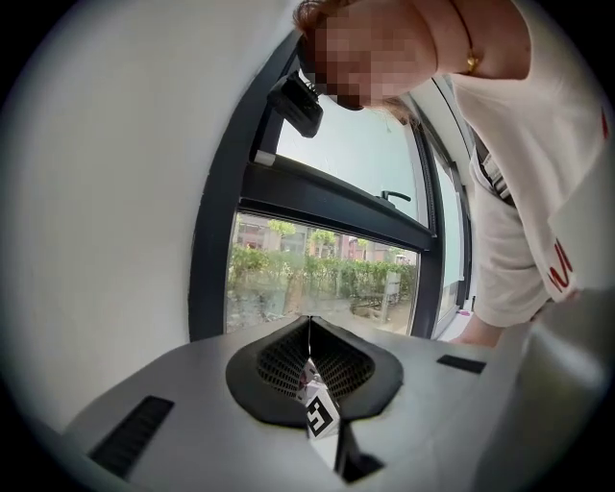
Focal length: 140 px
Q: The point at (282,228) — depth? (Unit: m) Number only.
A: 0.351
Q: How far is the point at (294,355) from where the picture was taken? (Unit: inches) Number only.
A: 3.3
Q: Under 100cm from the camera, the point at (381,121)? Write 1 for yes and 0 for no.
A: 1
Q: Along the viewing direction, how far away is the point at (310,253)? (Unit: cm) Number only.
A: 39.4
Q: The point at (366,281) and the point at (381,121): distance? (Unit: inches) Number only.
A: 31.4
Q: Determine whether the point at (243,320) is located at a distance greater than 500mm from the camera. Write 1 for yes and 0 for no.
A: 0
